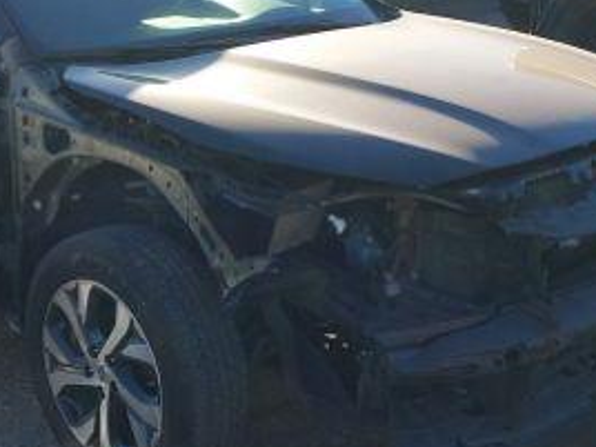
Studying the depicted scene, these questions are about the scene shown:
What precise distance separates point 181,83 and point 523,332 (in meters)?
1.17

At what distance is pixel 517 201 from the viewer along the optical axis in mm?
2953

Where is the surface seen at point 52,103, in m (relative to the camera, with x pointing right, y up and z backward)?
(-0.73, 0.36, -3.35)

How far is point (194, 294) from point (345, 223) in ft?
1.50

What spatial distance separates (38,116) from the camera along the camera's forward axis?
338 cm

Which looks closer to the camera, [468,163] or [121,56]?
[468,163]

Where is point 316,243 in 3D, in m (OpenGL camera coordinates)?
(0.05, -0.05, -3.00)

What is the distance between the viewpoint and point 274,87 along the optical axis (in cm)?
325

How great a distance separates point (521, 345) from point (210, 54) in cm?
137

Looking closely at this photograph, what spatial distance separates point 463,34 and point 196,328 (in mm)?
1657

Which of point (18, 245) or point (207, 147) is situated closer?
point (207, 147)

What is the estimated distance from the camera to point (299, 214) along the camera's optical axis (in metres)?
2.94

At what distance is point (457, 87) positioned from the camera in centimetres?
332

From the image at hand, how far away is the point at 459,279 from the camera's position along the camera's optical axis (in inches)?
116

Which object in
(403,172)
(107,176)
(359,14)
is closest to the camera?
(403,172)

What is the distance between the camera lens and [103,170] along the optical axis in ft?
11.0

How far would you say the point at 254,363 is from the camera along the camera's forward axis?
10.7ft

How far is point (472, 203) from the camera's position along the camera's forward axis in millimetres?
2886

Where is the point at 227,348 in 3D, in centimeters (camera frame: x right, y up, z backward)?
(-19, -33, -307)

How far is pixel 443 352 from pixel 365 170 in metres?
0.48

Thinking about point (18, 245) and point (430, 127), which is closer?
point (430, 127)

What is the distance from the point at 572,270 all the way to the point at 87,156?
4.59 feet

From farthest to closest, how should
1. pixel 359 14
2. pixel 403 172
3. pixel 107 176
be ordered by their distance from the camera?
pixel 359 14 → pixel 107 176 → pixel 403 172
